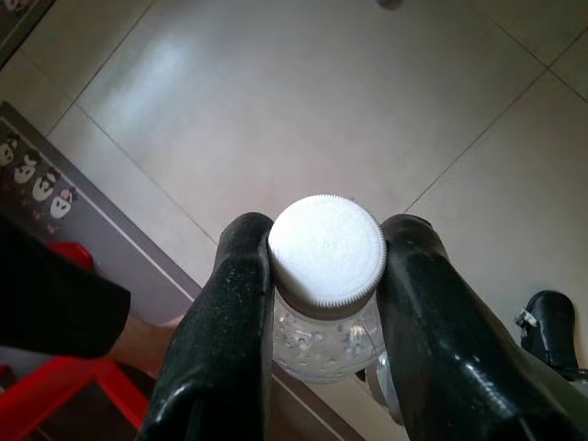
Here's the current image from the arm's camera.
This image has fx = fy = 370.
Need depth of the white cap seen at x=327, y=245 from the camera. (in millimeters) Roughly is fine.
82 mm.
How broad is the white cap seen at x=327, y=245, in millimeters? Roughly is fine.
25 mm.
